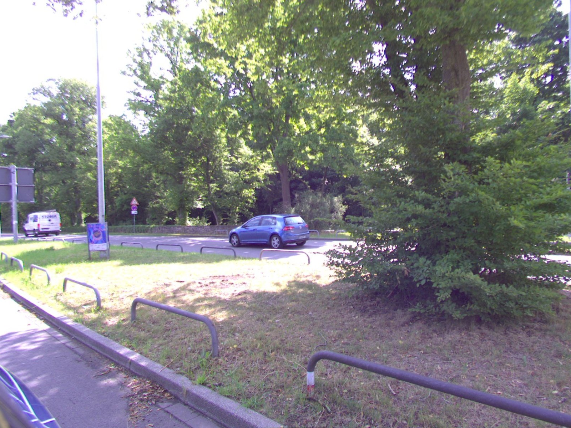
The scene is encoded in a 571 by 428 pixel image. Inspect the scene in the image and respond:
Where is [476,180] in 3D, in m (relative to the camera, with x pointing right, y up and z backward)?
(2.10, 0.36, -3.81)

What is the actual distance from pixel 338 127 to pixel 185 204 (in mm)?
33860

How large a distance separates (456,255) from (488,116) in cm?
170

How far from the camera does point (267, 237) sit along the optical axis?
15105 millimetres

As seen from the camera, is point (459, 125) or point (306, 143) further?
point (306, 143)

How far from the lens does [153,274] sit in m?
8.46

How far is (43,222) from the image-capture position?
34613 mm

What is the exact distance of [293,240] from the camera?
46.5 feet

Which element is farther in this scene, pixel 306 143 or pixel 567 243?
pixel 306 143

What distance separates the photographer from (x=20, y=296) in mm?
7020

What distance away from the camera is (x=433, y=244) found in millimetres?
4243

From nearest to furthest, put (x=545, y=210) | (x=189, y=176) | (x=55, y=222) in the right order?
(x=545, y=210) → (x=189, y=176) → (x=55, y=222)

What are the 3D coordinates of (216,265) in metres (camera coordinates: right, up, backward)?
(-1.79, -1.31, -9.35)

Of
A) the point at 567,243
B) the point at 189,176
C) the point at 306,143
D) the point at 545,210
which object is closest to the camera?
the point at 545,210

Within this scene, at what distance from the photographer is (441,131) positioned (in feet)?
14.5

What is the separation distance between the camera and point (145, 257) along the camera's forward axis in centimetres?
1216

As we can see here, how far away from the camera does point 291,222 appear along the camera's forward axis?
14393 mm

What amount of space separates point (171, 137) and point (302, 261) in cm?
2310

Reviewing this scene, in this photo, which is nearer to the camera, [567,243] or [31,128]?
[567,243]

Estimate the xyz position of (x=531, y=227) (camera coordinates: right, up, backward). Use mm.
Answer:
(2415, -128, -3393)

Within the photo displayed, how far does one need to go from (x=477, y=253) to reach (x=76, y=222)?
60.3 metres

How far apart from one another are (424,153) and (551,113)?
1576 mm

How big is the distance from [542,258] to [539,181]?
800 mm
